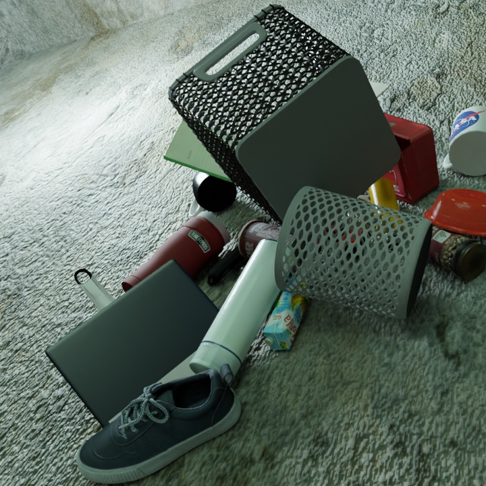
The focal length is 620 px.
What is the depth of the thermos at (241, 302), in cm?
91.4
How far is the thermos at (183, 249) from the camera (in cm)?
111.2
